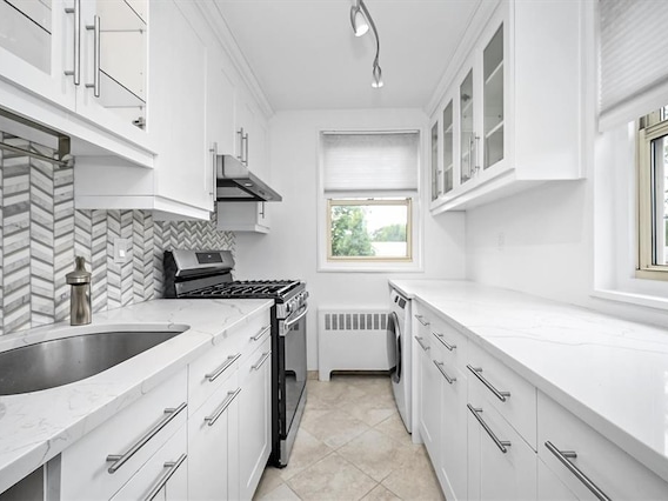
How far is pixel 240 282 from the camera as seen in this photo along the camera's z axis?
2580 millimetres

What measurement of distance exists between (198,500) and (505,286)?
207 centimetres

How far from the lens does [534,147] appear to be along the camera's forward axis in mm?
1446

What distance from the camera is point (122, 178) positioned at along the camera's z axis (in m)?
1.26

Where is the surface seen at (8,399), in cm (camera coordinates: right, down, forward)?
(-58, 27, 60)

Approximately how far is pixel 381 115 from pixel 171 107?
87.0 inches

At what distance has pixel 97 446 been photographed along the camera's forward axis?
1.97 ft

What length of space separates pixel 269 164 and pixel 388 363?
217 cm

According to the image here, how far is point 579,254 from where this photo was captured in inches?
57.9

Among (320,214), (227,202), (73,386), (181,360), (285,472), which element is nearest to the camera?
(73,386)

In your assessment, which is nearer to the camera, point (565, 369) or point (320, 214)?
point (565, 369)

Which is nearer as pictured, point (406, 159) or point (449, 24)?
point (449, 24)

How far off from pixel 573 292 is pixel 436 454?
1.02m

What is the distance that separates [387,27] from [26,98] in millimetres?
1882

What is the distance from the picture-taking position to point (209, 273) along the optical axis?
2303mm

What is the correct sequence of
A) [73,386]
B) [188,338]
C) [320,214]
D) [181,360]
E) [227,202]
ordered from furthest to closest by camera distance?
[320,214] > [227,202] > [188,338] > [181,360] > [73,386]

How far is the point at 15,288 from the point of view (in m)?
1.08

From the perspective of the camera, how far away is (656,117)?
120 centimetres

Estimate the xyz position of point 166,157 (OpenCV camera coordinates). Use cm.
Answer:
(-67, -38, 134)

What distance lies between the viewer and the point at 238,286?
2.26 meters

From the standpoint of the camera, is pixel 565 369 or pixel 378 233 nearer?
pixel 565 369

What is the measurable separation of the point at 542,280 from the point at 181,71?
2.08 meters

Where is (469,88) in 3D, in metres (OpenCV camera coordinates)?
(0.86, -1.02, 2.04)
